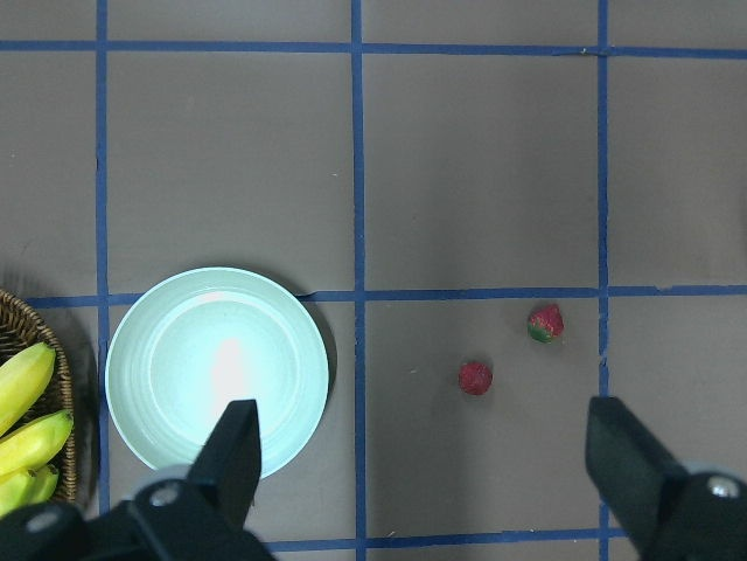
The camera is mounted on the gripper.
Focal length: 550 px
Operator: Need the left-right offset of the plate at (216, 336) wrt the fingertips.
[A] 172 mm to the left [B] 172 mm to the right
Robot: [A] 172 mm to the left
Operator: How deep is the plate relative to the fingertips, in the gripper's pointing direction?
[A] 687 mm [B] 330 mm [C] 1430 mm
Robot: [B] 330 mm
